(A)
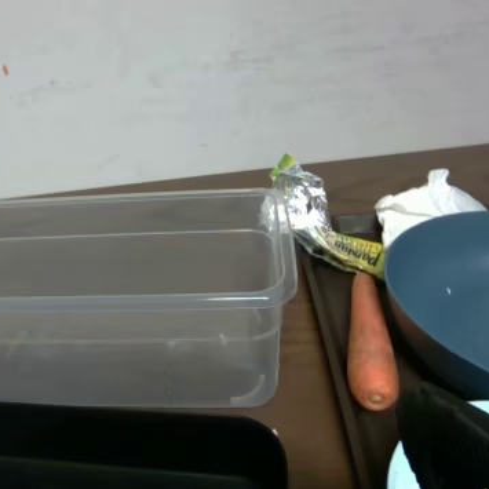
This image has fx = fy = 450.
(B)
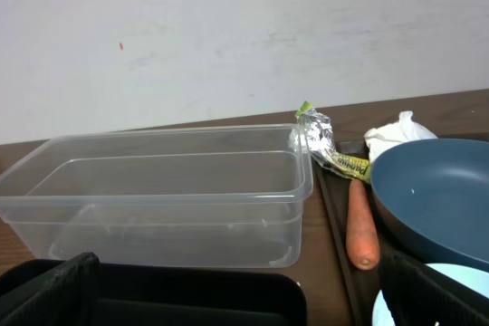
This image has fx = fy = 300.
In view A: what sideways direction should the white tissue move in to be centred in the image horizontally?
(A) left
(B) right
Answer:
(A) left
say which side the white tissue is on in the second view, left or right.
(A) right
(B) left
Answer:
(A) right
